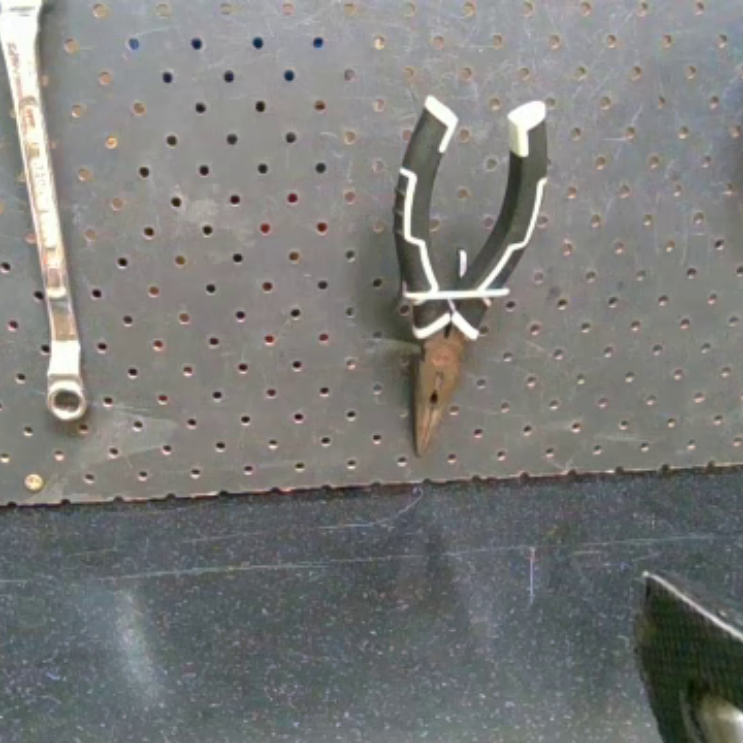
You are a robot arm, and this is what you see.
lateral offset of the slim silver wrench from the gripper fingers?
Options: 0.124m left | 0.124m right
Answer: 0.124m left
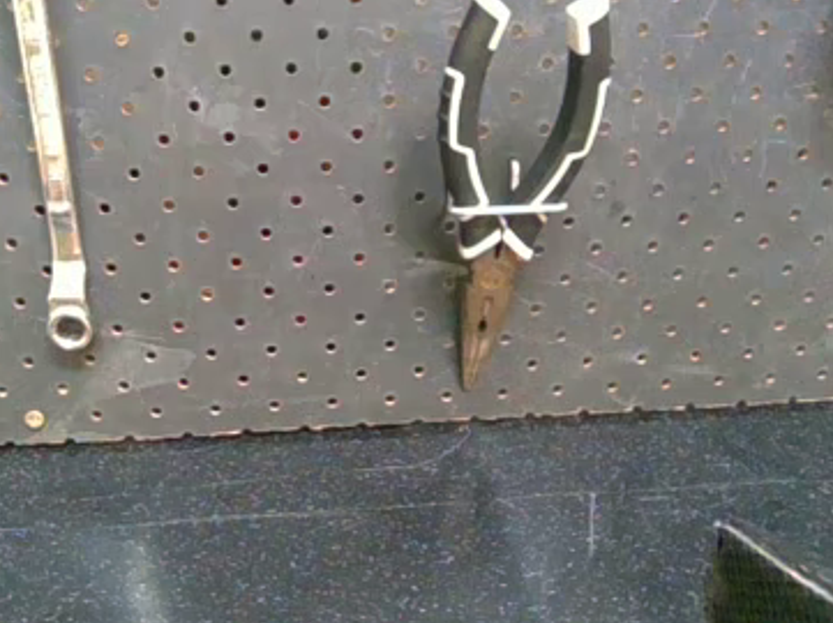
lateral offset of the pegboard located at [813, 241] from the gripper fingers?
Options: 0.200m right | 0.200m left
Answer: 0.200m right
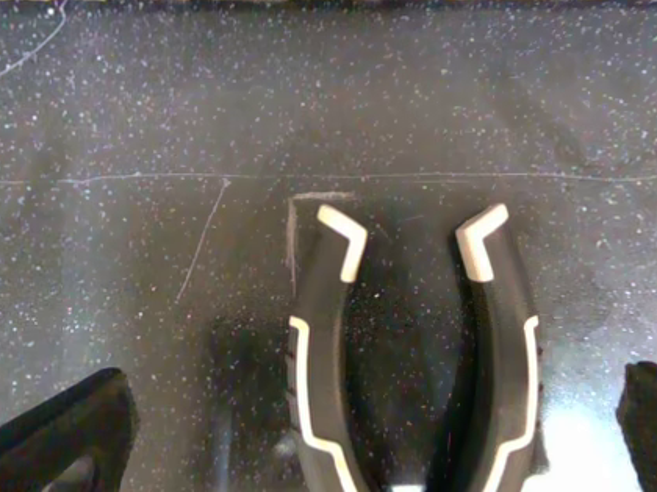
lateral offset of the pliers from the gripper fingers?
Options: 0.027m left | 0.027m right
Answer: 0.027m right
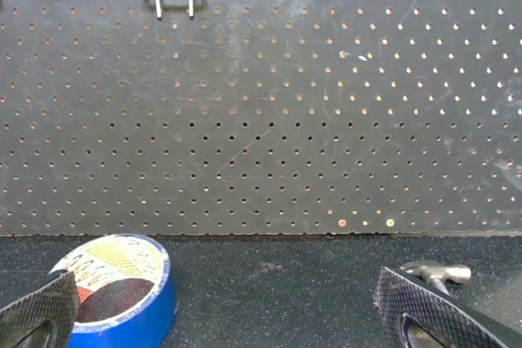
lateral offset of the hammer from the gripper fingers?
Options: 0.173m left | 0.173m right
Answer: 0.173m right
